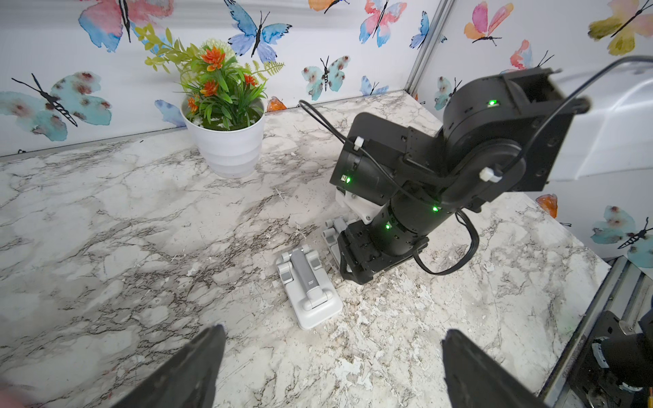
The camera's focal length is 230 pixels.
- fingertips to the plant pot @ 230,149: 34.9 cm
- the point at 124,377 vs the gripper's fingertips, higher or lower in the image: lower
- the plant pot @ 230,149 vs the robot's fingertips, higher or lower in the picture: higher
